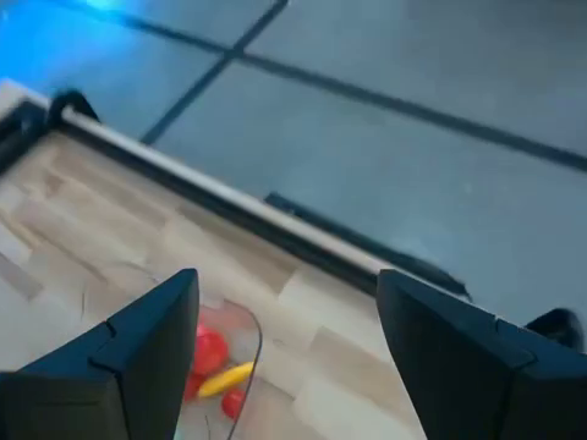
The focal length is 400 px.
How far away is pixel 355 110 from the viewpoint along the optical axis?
1760 millimetres

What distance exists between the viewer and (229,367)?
0.397 m

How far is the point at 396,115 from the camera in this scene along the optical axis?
172.4 cm

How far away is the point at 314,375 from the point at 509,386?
35.1 centimetres

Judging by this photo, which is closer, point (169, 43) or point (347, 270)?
point (347, 270)

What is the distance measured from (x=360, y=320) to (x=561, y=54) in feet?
6.604

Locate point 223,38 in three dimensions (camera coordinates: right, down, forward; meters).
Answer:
(-0.383, -0.986, 2.131)

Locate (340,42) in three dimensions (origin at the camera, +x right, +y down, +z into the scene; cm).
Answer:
(23.3, -89.4, 201.9)

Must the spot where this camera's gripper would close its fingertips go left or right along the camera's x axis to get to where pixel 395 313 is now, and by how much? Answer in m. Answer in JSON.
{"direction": "right", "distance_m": 0.023}

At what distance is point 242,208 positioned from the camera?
482 millimetres

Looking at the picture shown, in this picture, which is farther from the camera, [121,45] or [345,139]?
[121,45]

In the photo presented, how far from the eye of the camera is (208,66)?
2012 millimetres

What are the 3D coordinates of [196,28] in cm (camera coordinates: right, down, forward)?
(-55.0, -108.1, 220.3)

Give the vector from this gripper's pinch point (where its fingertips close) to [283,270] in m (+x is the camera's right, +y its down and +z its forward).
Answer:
(-0.014, 0.039, 0.339)

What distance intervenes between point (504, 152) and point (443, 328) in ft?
5.626

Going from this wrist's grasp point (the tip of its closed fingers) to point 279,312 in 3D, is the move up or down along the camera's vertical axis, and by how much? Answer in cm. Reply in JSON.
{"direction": "down", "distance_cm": 8.0}

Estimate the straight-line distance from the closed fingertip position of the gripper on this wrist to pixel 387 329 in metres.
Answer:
0.025

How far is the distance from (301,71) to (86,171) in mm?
1559

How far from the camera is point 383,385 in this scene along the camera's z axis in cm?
38.3

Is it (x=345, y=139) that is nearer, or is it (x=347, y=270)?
(x=347, y=270)

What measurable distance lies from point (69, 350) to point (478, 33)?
2314 millimetres

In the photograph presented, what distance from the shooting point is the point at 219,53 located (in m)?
2.059

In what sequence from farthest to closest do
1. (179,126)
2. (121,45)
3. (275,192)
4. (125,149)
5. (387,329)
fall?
(121,45), (179,126), (275,192), (125,149), (387,329)

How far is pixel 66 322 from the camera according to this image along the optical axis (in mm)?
431

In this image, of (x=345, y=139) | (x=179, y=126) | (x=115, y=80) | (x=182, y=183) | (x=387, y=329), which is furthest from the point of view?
(x=115, y=80)

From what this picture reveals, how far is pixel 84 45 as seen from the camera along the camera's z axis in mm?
2206

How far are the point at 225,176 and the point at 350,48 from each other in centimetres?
94.7
